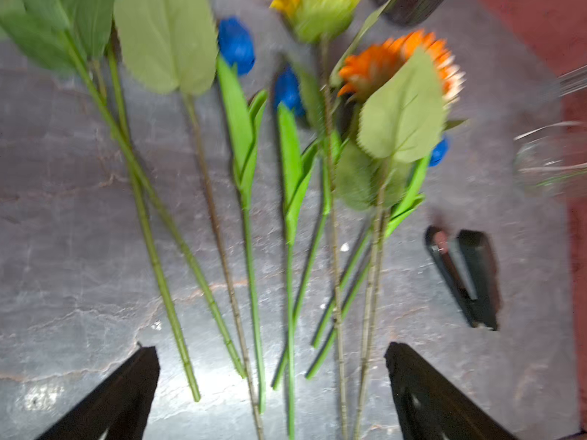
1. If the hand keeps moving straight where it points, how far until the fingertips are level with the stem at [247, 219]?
13.4 centimetres from the fingertips.
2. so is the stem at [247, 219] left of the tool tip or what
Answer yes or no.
yes
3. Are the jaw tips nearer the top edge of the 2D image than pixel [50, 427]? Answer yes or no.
Yes.
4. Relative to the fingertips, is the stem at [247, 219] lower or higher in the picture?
The stem at [247, 219] is higher in the picture.
